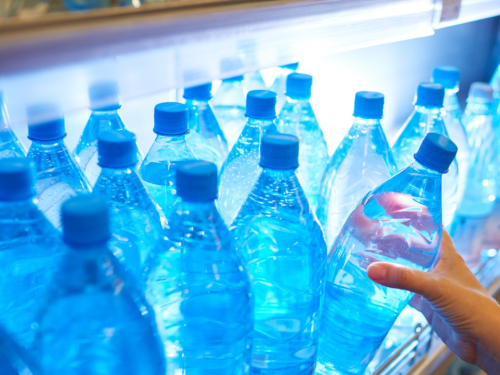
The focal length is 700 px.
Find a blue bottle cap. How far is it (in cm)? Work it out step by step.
Location: (85, 221)
Endpoints: (79, 195), (90, 245)
Span in pixels = √((90 - 79)² + (245 - 195)²) = 51 px
Actual span ≈ 3.0 cm
Depth = focal length · actual span / span in pixels = 700 · 3.0 / 51 = 41.2 cm
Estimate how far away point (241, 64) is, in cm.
47.5
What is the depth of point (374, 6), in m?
0.55
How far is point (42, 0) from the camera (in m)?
0.40
